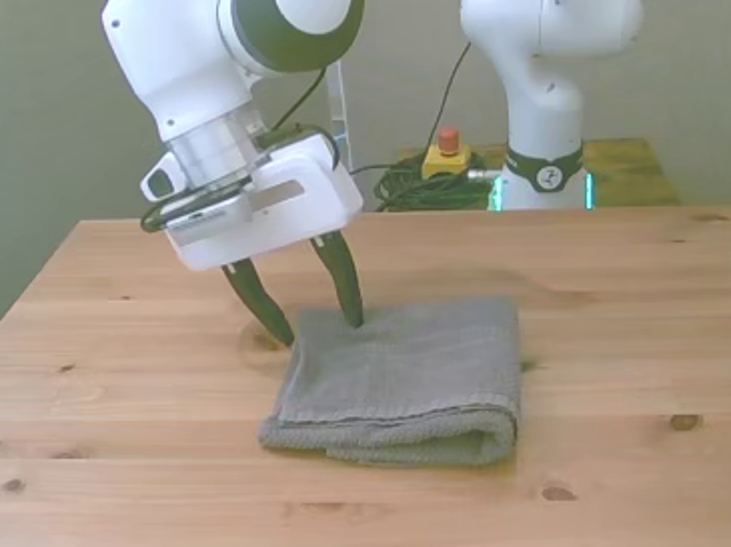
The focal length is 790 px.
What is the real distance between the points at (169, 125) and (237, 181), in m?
0.07
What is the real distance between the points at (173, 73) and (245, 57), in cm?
5.9
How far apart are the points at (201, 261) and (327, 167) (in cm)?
17.7
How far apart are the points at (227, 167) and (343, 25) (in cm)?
15.5
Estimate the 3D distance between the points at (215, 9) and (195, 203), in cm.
17.0
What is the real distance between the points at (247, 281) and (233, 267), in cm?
1.9
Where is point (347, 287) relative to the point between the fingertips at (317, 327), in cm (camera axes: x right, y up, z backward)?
3.3, 4.0, 3.6
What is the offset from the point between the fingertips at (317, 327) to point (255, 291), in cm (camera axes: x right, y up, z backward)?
-5.9, 3.5, 0.6
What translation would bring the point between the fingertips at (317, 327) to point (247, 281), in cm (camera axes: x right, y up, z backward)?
-6.5, 4.5, 1.1
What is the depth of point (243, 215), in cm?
70.4
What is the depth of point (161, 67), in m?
0.63
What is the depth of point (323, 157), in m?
0.66
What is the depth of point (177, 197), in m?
0.71
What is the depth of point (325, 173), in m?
0.66
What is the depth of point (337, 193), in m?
0.66
